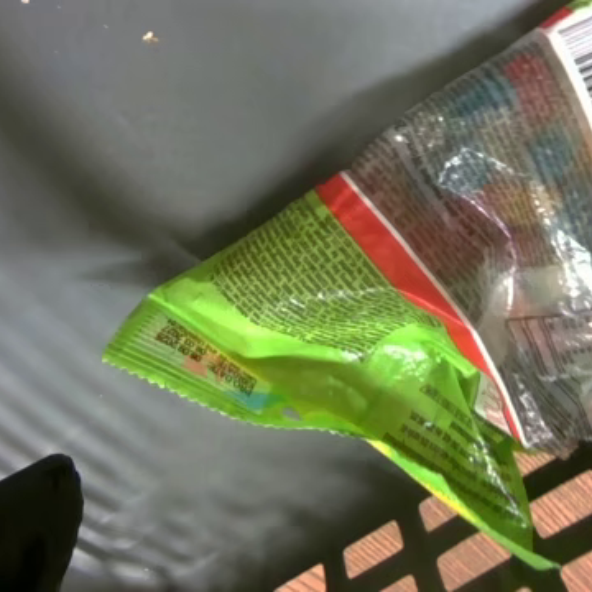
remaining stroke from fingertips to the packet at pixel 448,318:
6.1 cm.
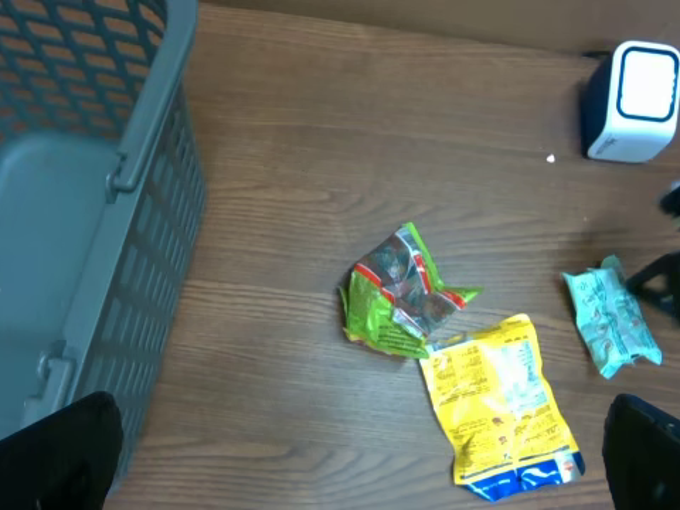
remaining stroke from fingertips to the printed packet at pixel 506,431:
27.6 cm.
